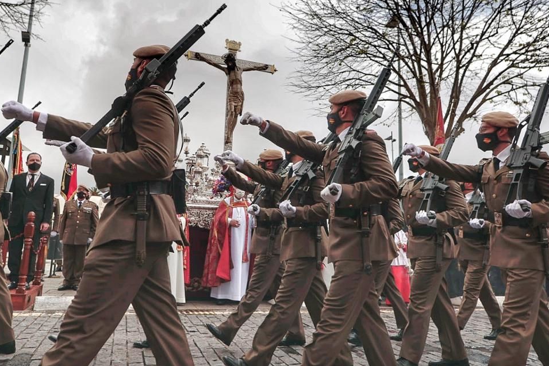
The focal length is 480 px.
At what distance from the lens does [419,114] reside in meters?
15.1

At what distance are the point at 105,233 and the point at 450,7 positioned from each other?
577 inches

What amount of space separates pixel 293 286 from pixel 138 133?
7.55ft

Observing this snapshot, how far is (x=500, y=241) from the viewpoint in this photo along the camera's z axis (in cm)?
399

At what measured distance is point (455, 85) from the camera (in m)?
14.9

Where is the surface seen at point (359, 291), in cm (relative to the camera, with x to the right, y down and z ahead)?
(58, 74, 335)

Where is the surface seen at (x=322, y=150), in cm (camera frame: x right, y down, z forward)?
(45, -31, 453)

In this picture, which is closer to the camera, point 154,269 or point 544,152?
point 154,269

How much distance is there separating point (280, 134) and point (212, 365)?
2208 mm

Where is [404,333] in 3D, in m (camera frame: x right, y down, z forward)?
(1.27, 1.47, 4.80)

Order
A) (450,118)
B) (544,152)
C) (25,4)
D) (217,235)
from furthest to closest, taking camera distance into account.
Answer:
(450,118)
(25,4)
(217,235)
(544,152)

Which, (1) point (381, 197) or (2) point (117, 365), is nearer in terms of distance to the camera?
(1) point (381, 197)

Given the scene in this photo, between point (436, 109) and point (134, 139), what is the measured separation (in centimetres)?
1331

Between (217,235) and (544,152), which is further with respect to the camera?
(217,235)

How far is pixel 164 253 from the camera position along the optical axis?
2715 millimetres

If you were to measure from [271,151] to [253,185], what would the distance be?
0.56 meters

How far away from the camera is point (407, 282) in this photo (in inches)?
385

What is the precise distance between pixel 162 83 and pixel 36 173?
743cm

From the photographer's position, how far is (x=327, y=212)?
4.73 meters

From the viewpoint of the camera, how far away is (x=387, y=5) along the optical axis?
14800 millimetres

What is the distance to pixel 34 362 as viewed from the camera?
4.27 meters

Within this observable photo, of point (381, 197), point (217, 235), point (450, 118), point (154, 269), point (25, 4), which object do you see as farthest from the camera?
point (450, 118)

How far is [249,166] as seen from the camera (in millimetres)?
5614
